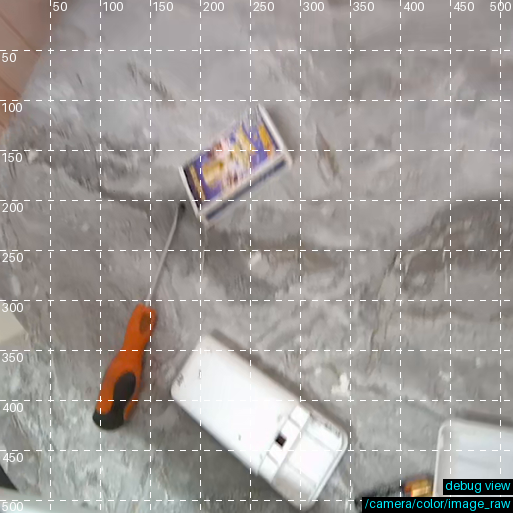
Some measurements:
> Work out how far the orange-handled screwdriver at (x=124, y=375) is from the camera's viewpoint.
around 362 mm
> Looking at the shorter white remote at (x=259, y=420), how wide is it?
around 58 mm
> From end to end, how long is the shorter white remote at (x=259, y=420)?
around 128 mm
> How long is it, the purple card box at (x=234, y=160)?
around 91 mm
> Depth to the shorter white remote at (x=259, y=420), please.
around 297 mm
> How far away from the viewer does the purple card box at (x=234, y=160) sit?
around 378 mm
